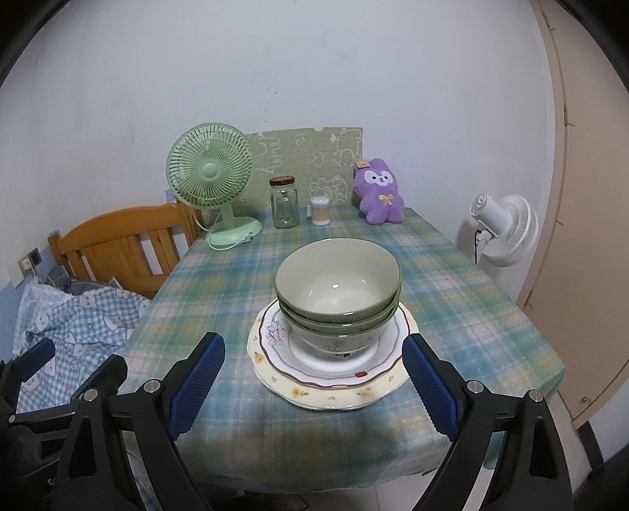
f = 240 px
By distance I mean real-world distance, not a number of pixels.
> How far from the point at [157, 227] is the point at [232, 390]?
~72.8 cm.
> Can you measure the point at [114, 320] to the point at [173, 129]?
~69.5 cm.
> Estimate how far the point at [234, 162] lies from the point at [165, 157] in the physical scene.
~37.7 cm.
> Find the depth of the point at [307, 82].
~56.9 cm.
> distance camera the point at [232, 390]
~25.7 cm.
